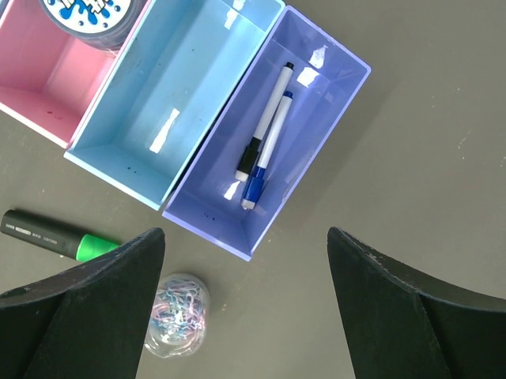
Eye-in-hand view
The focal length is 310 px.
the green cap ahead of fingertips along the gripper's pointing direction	6.6 cm
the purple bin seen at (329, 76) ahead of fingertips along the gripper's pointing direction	17.3 cm
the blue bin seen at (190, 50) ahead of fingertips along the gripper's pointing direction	18.6 cm
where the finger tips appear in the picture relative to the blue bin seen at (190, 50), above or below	below
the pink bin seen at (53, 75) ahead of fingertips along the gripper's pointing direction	16.8 cm
